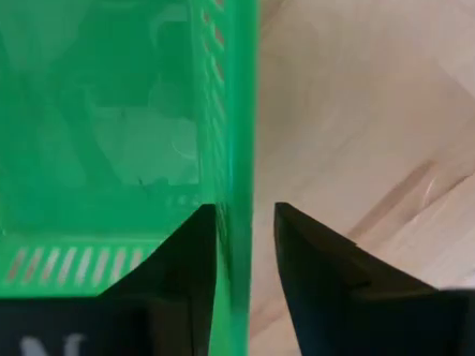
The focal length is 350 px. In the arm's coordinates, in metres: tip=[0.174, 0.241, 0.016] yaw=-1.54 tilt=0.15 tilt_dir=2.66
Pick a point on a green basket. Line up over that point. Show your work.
Green basket: at (63, 87)
Going straight down, the gripper lands at: (248, 174)
Error right in the picture: about -0.067 m
Error up in the picture: about 0.033 m
Picture right, in the arm's axes = (cos(yaw), sin(yaw)) = (cos(-1.54), sin(-1.54)) = (0.031, -1.000)
Picture up, in the arm's axes = (-sin(yaw), cos(yaw)) = (1.000, 0.031)
Move = error right * picture right + error up * picture up = -0.067 * (0.031, -1.000) + 0.033 * (1.000, 0.031) = (0.031, 0.068) m
Target = tip + move = (0.174, 0.241) + (0.031, 0.068) = (0.205, 0.309) m
Distance to move = sqrt(0.031^2 + 0.068^2) = 0.075 m
Lined up before the move (within 0.02 m)? 0.075 >= 0.02, so no
